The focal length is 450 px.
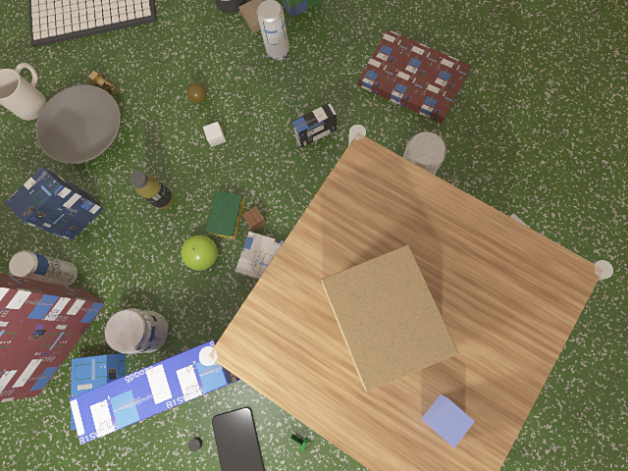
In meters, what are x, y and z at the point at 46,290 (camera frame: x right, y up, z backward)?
(-0.447, -0.093, -0.744)

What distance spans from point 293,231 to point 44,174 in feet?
1.901

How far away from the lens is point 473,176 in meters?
0.928

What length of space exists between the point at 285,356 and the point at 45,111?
857mm

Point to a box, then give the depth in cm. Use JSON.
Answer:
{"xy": [388, 318], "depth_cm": 40.7}

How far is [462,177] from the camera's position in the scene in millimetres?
929

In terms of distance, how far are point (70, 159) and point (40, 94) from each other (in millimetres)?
187

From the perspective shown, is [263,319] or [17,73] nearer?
[263,319]

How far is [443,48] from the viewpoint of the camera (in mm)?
1002

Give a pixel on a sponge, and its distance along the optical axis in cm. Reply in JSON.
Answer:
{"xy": [225, 215], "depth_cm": 90.8}

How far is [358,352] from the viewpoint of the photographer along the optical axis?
40.2cm

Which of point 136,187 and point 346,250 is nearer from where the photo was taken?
point 346,250

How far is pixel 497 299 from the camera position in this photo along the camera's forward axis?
1.543 ft

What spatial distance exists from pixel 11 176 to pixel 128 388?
0.693 m

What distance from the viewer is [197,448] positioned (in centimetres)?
81.8

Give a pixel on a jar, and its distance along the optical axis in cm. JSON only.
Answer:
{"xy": [136, 331], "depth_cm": 78.2}

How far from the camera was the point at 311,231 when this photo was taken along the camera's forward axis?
49.9 cm

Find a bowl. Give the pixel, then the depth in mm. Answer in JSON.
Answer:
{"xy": [78, 124], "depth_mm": 1003}

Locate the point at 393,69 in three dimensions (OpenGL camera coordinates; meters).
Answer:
(0.174, 0.361, -0.966)

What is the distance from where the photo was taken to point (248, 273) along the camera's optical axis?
878 millimetres

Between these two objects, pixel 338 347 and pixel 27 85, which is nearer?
pixel 338 347
